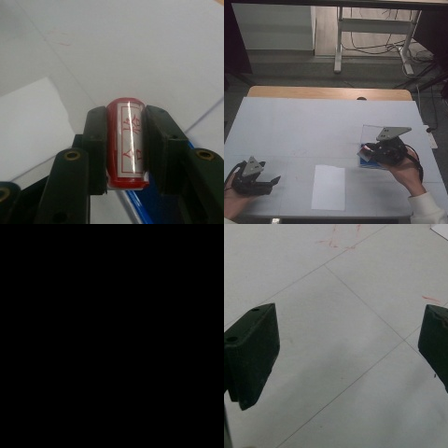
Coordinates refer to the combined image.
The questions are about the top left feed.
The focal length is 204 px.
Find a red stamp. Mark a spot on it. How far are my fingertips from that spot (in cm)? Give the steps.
Where the fingertips would meet: pixel (123, 123), depth ≈ 11.2 cm
Red stamp: pixel (125, 140), depth ≈ 8.9 cm
Ahead = object depth − fingertip depth = 8.9 − 11.2 = -2.3 cm
Right of the fingertips ≈ -0.1 cm
Down from the fingertips ≈ 0.6 cm
Distance = √(ahead² + right² + down²) = √((-2.3)² + (-0.1)² + 0.6²) = 2.4 cm
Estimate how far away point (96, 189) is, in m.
0.08
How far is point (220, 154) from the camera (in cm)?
21.7
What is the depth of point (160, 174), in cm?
7.6
